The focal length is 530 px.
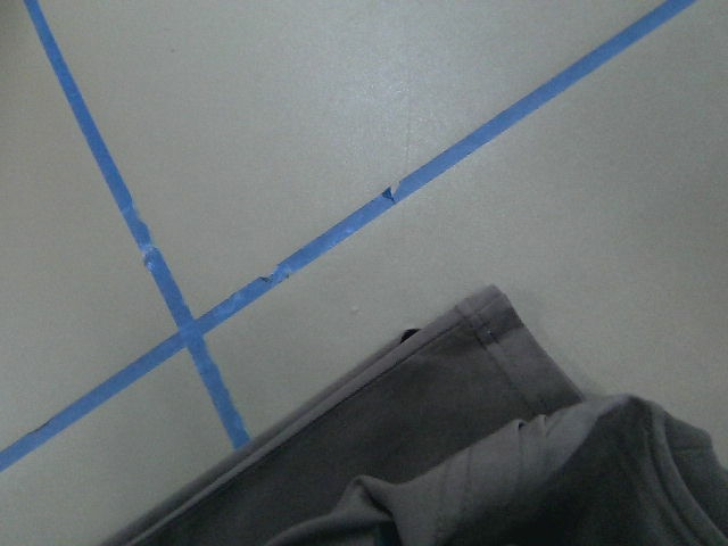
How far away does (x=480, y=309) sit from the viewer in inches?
9.88

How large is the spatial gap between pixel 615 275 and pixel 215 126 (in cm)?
24.1

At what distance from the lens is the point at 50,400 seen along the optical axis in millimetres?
285

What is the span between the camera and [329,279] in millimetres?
273

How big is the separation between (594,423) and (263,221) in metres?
0.193

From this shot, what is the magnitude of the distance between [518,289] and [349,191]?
0.340 ft

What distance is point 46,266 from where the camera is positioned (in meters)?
0.316

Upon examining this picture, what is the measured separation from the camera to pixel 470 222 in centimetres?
26.7

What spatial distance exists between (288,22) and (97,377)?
24.5 cm

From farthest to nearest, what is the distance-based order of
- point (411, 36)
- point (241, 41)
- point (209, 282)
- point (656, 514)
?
1. point (241, 41)
2. point (411, 36)
3. point (209, 282)
4. point (656, 514)

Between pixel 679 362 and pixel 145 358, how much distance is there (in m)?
0.259

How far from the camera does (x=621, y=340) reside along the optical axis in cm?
23.3

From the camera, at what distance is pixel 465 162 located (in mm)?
279

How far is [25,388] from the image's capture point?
0.291m

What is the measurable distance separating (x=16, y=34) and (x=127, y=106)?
140 millimetres

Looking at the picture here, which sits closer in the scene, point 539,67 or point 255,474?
point 255,474

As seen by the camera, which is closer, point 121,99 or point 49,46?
point 121,99

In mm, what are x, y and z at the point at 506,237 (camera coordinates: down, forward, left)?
(-17, 260, -70)

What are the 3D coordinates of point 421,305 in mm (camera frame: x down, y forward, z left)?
(17, 258, -27)

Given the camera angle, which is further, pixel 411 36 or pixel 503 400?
pixel 411 36

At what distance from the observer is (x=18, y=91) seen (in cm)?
37.5

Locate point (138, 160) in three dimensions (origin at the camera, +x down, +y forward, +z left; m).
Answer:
(-0.069, 0.329, 0.142)

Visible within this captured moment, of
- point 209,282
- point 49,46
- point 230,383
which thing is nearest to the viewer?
point 230,383
